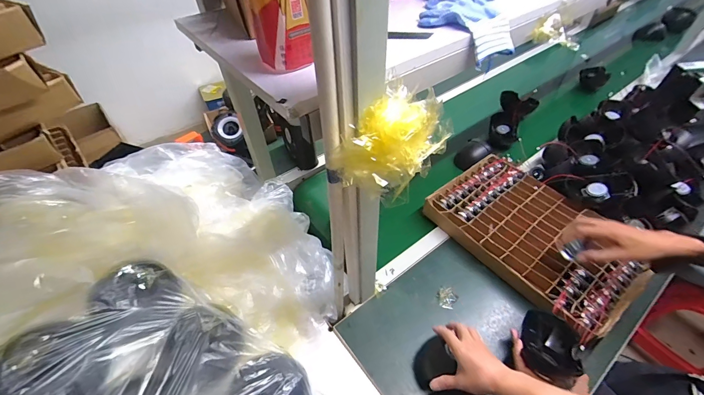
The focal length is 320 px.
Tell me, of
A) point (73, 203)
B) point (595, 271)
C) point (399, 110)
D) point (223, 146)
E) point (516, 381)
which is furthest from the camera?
point (223, 146)

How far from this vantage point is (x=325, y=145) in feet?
1.230

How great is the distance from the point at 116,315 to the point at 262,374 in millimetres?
238

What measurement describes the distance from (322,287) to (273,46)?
0.508 metres

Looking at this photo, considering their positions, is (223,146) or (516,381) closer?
(516,381)

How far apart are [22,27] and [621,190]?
4.012ft

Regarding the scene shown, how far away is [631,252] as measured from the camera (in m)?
0.584

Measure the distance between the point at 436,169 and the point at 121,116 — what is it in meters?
2.266

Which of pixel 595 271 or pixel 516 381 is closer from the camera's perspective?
pixel 516 381

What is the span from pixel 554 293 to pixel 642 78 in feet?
4.241

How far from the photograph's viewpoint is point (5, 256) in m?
0.468

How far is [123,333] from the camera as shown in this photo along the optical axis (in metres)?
0.463

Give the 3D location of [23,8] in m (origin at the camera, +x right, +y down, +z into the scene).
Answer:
(-0.500, -0.288, 0.481)

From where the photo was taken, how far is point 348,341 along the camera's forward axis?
65.7 centimetres

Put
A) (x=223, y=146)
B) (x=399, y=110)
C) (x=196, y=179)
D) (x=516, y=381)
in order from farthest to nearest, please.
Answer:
1. (x=223, y=146)
2. (x=196, y=179)
3. (x=516, y=381)
4. (x=399, y=110)

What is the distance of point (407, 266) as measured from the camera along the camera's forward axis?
2.531 ft

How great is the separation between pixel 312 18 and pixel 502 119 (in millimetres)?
963

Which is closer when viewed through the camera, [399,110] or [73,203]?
[399,110]

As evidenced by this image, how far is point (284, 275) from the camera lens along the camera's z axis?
0.685m

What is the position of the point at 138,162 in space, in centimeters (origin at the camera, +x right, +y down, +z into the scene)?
(-58.2, -9.5, 86.1)

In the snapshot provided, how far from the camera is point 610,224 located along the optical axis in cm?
61.1

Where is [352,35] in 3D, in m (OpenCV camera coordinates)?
(0.001, -0.148, 0.290)

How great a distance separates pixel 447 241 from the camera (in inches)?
32.33
